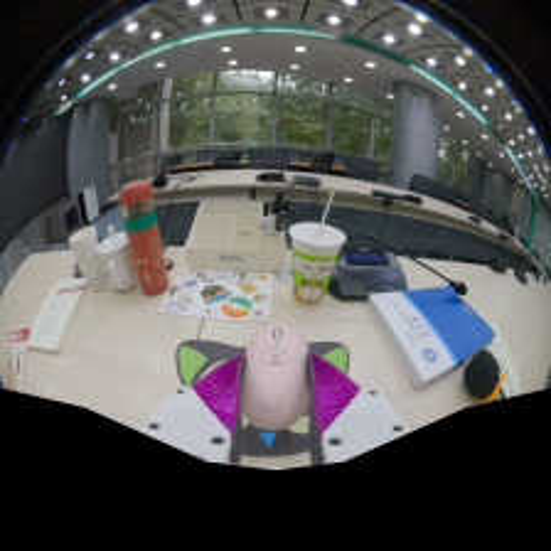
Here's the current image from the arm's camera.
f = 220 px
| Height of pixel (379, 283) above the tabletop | 28 mm |
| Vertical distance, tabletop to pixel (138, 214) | 169 mm |
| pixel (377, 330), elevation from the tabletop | 0 mm |
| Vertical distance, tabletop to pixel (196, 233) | 68 mm |
